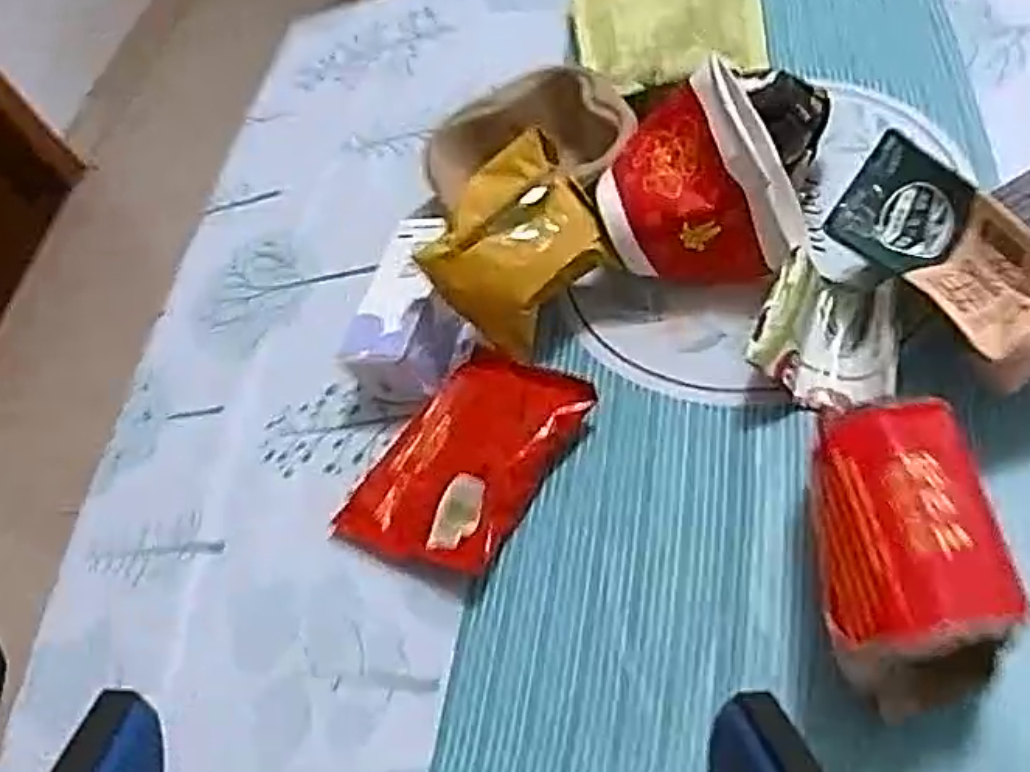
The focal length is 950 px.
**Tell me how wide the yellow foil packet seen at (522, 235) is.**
Around 59 millimetres

